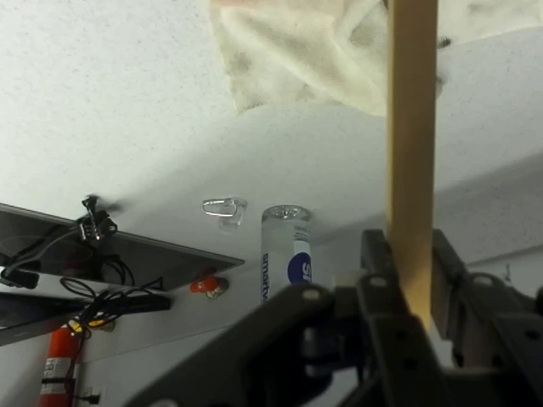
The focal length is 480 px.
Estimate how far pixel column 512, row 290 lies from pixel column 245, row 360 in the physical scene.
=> 73 mm
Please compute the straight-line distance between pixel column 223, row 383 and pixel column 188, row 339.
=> 1125 mm
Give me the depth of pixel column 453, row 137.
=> 545 mm
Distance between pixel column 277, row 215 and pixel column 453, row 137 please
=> 294 mm
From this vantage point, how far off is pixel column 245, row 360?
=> 98 mm
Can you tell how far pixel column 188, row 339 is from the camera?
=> 1162 mm
